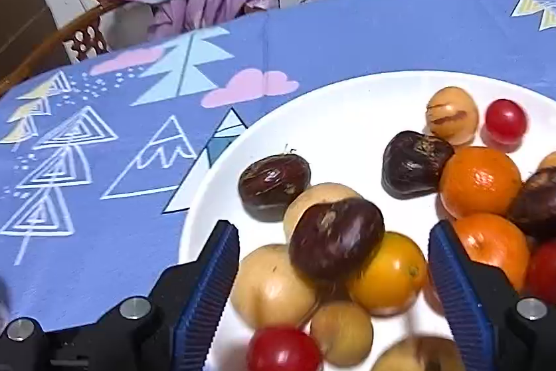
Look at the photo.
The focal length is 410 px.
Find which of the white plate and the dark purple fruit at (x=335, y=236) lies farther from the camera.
white plate
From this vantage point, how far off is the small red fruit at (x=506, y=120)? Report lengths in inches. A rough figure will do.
10
